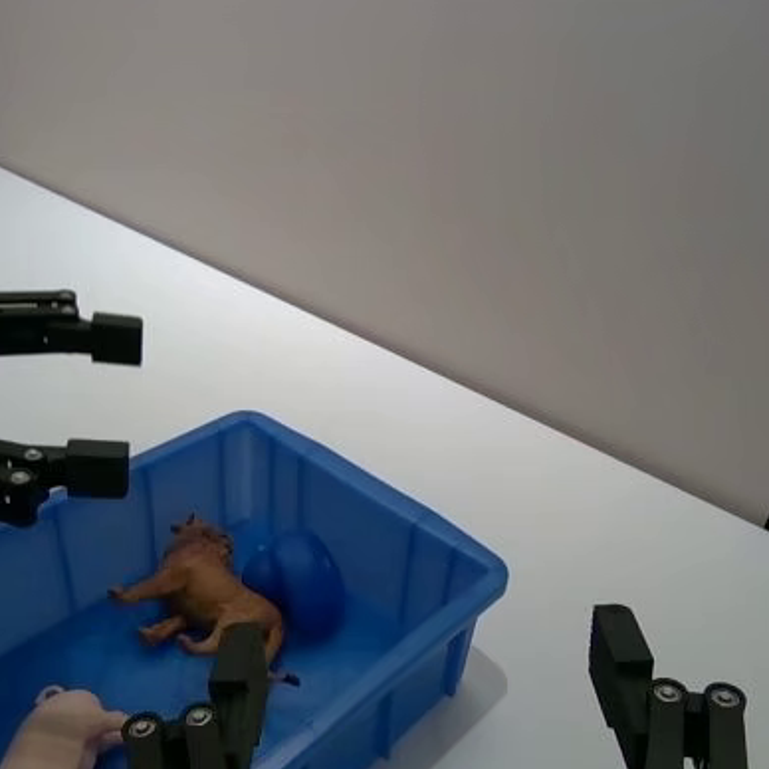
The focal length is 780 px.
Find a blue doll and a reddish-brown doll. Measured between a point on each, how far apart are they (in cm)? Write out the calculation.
Blue doll: pixel (300, 577), depth ≈ 37.2 cm
Reddish-brown doll: pixel (213, 595), depth ≈ 37.1 cm
Gap across the image ≈ 4.2 cm
Depth gap = 37.2 - 37.1 = 0.1 cm
Straight-line distance = √(gap across the image² + depth gap²) = √(4.2² + 0.1²) = 4.2 cm
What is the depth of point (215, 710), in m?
0.148
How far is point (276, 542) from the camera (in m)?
0.388
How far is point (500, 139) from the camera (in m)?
0.534
